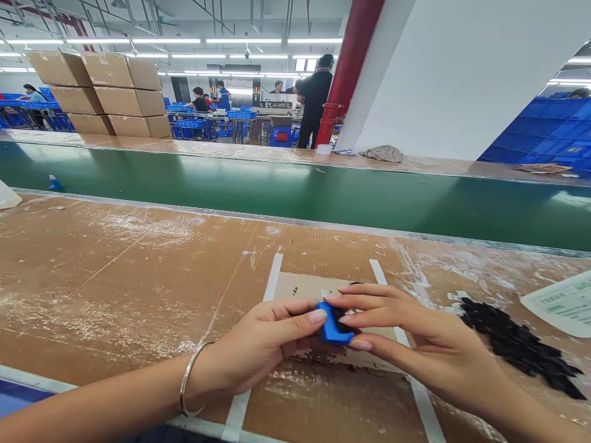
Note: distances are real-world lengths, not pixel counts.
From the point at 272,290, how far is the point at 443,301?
267 mm

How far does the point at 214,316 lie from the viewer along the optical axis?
0.250m

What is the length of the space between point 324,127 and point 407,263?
6.311 feet

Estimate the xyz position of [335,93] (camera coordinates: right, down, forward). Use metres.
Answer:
(0.290, -1.324, 1.646)

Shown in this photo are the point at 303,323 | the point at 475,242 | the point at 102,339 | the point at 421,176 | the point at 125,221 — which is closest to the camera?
the point at 303,323

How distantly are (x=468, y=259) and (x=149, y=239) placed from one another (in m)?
0.649

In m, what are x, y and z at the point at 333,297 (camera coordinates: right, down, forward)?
(0.032, 0.089, 0.180)

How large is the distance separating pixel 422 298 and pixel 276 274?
0.231 metres

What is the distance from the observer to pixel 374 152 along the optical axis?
122.2 cm

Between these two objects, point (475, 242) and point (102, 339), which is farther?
point (475, 242)

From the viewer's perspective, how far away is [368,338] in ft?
0.515

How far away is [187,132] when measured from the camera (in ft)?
12.128

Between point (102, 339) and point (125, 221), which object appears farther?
point (125, 221)

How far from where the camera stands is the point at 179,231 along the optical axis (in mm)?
395

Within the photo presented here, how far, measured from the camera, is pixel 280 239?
1.365ft

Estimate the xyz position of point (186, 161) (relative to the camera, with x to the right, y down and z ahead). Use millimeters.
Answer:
(-1224, -904, 2050)

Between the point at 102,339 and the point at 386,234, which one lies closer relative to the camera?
the point at 102,339

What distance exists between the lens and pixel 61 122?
397.8 centimetres

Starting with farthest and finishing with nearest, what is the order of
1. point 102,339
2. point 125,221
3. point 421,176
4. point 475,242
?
point 421,176
point 475,242
point 125,221
point 102,339

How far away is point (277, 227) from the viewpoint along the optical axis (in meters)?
0.456

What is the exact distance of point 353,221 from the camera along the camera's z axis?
5.120 ft

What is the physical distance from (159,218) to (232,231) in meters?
0.191

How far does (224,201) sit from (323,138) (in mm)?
1233
